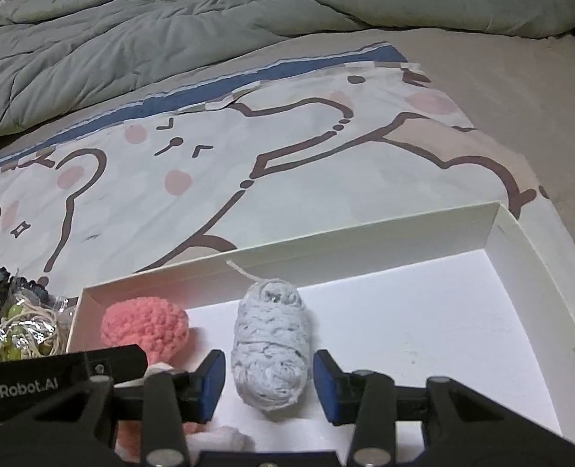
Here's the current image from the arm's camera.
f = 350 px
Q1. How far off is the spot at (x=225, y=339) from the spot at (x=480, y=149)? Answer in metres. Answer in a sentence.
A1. The spot at (x=480, y=149) and the spot at (x=225, y=339) sit about 0.292 metres from each other.

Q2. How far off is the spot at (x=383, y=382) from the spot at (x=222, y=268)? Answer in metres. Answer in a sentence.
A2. The spot at (x=222, y=268) and the spot at (x=383, y=382) sit about 0.163 metres from each other.

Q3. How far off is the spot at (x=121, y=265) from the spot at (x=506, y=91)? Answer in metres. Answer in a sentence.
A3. The spot at (x=506, y=91) and the spot at (x=121, y=265) sit about 0.566 metres from each other.

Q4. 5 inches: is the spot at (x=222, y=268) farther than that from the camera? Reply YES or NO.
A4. YES.

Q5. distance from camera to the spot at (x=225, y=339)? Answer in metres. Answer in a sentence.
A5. Measured from the camera, the spot at (x=225, y=339) is 0.236 metres away.

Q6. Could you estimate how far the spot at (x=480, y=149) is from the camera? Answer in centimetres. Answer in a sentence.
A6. Relative to the camera, the spot at (x=480, y=149) sits at a depth of 30.6 centimetres.

